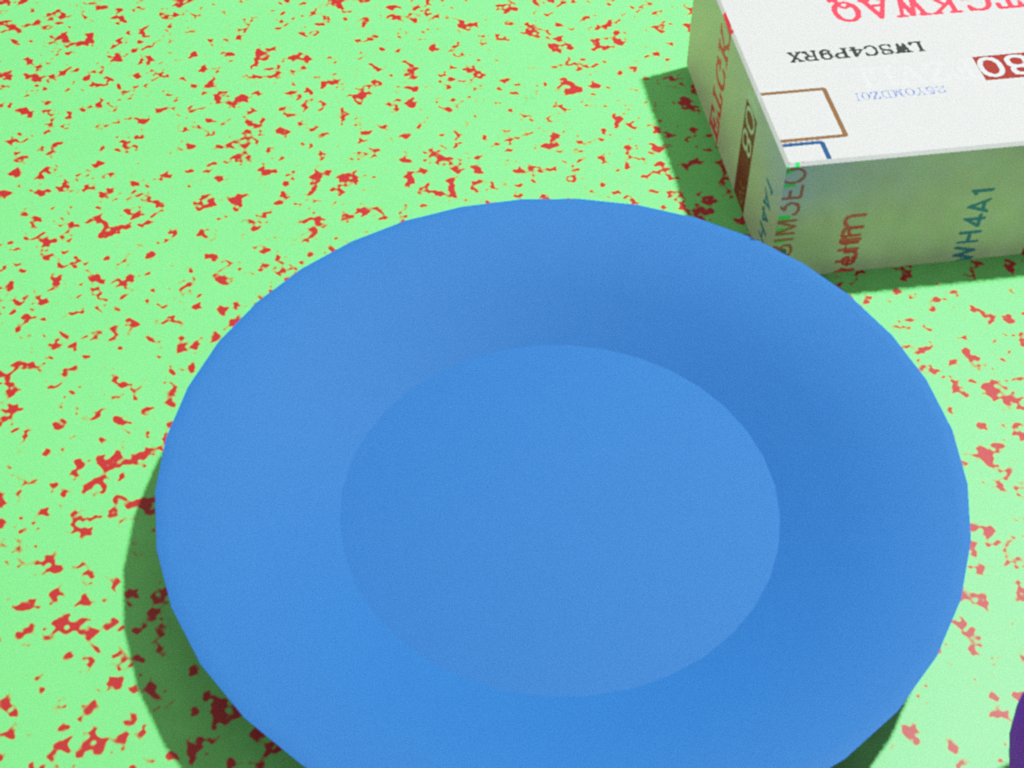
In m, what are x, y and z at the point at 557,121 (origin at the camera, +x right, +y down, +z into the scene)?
(0.013, -0.077, 0.426)

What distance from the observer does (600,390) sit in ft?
1.145

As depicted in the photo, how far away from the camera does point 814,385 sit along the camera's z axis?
1.113 ft

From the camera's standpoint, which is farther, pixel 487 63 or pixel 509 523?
pixel 487 63

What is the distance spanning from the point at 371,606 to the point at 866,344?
0.429 ft

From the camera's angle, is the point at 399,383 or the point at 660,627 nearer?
the point at 660,627

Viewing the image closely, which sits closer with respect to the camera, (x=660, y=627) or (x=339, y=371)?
(x=660, y=627)

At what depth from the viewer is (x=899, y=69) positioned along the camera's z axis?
377mm

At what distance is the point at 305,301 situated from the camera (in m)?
0.351

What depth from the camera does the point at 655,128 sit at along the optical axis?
1.390 feet

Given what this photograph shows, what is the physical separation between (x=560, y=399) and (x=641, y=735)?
3.70 inches

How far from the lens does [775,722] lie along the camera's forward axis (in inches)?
10.91

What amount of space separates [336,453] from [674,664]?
92 mm

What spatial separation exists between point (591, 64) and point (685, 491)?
0.559 feet

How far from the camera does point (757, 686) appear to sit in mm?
287

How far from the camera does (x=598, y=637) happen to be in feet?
0.991

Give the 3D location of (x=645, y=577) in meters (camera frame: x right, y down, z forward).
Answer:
(0.029, 0.042, 0.312)

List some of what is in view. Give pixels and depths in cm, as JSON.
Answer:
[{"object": "plate", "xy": [562, 501], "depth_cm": 32.6}]
